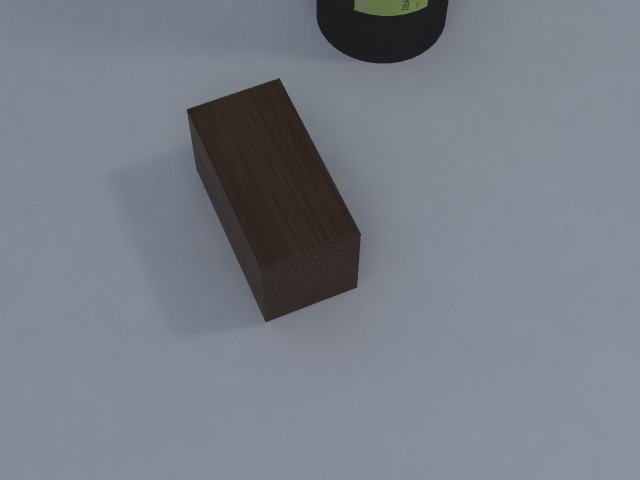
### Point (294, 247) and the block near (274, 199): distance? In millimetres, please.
About 28 millimetres.

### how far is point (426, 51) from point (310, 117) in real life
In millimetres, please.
They're about 81 millimetres apart.

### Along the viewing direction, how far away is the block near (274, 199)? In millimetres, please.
Estimated at 527 millimetres.

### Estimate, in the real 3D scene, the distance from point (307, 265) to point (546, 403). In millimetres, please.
Roughly 132 millimetres in a straight line.

